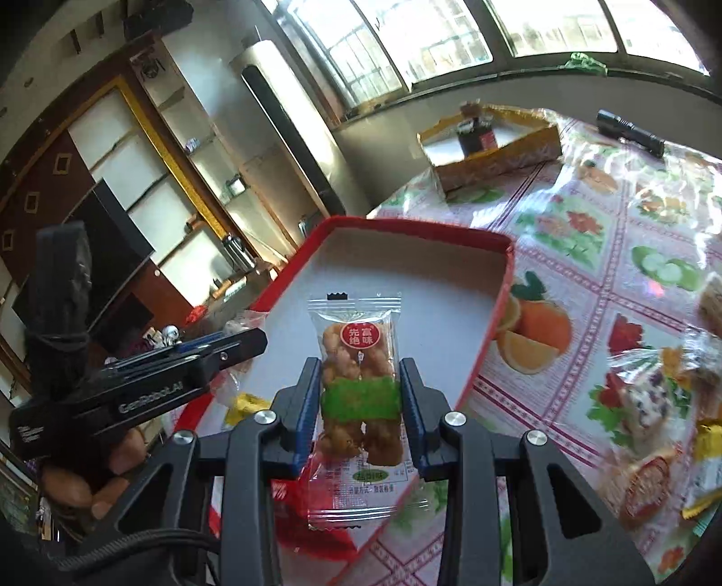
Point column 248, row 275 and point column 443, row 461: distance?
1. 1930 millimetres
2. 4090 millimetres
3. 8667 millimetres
1
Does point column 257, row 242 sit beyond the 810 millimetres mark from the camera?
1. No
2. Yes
2
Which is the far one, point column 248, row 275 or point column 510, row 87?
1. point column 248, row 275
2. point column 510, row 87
1
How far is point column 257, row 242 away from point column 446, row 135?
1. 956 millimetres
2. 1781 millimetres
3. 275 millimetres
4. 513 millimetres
2
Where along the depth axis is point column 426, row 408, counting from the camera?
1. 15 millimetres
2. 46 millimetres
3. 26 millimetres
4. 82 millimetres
4
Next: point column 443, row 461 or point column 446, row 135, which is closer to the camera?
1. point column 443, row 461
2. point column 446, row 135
1
